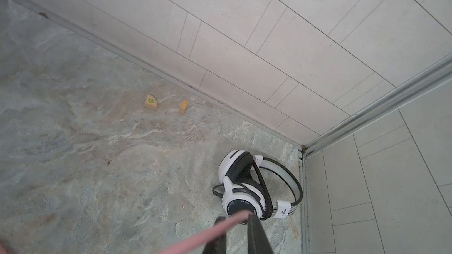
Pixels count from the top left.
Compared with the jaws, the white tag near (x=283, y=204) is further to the right in the image.
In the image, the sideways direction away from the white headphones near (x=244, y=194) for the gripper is left.
